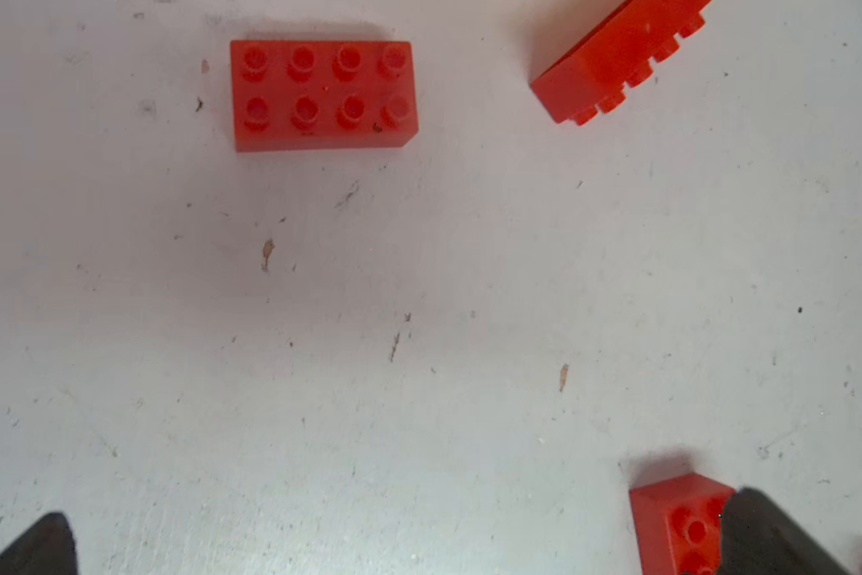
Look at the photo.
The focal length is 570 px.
1. Working up from the photo's lower edge, would the studs-up red brick seen at (674,507) be met sooner than the red lego seen at (314,93)?
yes
2. Going straight to the red lego seen at (314,93) from the studs-up red brick seen at (674,507), does the wrist move toward the image's left or right side?
left
3. Which side of the studs-up red brick seen at (674,507), right or left from the camera's view, is farther from the red lego seen at (314,93) for a hand to reach in?
right
